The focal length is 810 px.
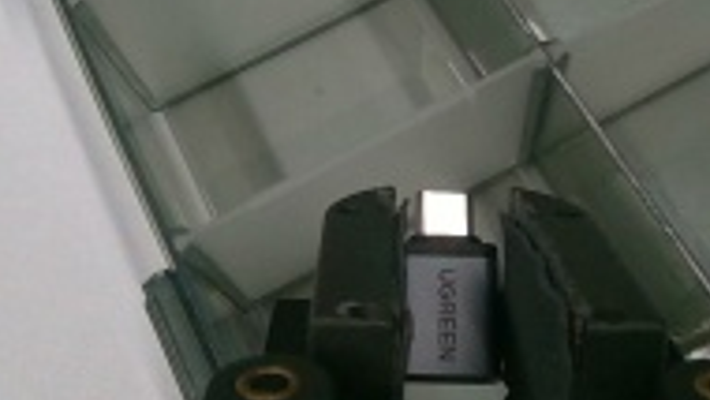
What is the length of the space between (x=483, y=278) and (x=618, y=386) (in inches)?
1.00

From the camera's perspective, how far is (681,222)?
15.4 centimetres

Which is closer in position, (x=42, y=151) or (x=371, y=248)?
(x=371, y=248)

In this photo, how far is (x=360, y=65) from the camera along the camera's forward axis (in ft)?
0.564

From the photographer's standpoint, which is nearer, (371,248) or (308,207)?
(371,248)

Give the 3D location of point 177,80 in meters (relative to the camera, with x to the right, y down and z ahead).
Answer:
(-0.036, -0.025, 0.167)

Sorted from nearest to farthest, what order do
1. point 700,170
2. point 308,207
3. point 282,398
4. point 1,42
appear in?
point 282,398, point 308,207, point 700,170, point 1,42

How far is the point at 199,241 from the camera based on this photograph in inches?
4.72

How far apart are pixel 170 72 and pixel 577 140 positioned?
0.270ft

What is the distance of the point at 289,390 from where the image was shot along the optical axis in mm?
69

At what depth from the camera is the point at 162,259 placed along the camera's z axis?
6.45 inches

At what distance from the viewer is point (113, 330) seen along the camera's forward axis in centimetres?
16.0

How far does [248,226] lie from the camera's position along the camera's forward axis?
124mm

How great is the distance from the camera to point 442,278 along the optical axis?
9.2 centimetres

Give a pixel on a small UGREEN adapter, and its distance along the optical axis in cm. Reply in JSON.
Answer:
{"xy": [450, 308], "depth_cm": 9.1}

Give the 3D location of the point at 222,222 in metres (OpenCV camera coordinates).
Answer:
(-0.019, 0.003, 0.120)
